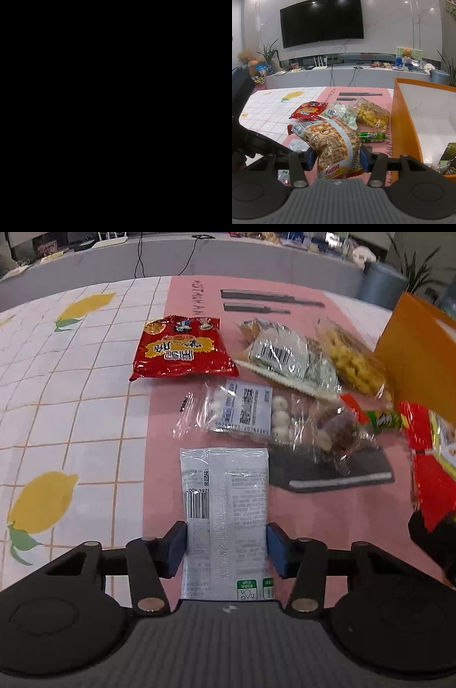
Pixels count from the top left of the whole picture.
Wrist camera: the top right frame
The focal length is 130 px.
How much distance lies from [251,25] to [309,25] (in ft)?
4.286

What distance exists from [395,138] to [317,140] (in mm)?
167

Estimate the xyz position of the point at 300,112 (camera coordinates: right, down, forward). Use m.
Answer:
(-0.121, 0.002, 0.344)

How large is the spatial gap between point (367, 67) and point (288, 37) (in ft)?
3.893

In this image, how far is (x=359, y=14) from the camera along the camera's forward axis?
1233mm

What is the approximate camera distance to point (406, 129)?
0.517 feet

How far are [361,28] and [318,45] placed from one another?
637 mm

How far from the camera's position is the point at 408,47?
1405mm

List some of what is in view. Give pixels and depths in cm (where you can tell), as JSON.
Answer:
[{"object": "green roll", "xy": [370, 137], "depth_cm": 25.7}, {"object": "mimi bag", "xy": [333, 144], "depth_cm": 11.2}, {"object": "dark green packet", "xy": [451, 158]}]

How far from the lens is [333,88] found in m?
0.585

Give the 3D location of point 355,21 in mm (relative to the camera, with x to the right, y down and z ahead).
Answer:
(152, -1107, 1293)

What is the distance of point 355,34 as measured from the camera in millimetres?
1383

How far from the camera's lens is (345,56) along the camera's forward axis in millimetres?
1650

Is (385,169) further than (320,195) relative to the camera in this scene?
Yes

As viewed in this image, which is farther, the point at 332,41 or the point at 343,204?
the point at 332,41

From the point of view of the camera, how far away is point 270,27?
1504mm

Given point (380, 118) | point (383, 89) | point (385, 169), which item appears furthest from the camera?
point (383, 89)

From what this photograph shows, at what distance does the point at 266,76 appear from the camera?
5.565 feet
